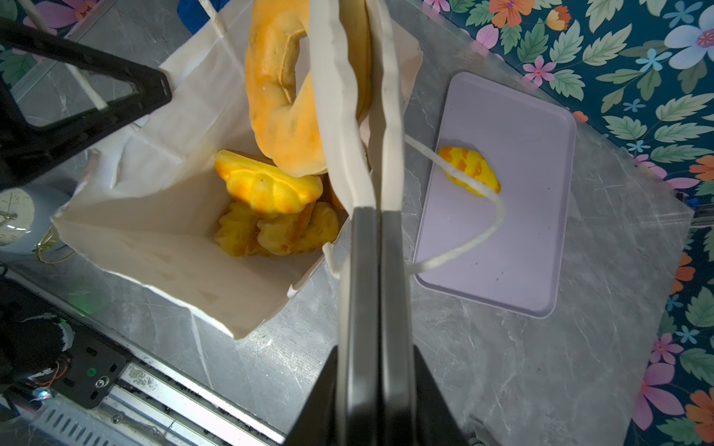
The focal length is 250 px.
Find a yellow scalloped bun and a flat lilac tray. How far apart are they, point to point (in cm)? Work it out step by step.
Yellow scalloped bun: at (266, 187), depth ≈ 21.4 cm
Flat lilac tray: at (521, 231), depth ≈ 45.8 cm
Gap in the image plane ≈ 36.4 cm
Depth gap = 45.8 − 21.4 = 24.4 cm
Straight-line distance = √(gap in the image plane² + depth gap²) = √(36.4² + 24.4²) = 43.8 cm
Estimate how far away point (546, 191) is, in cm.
47.6
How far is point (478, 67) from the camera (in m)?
0.494
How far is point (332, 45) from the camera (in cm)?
8.1
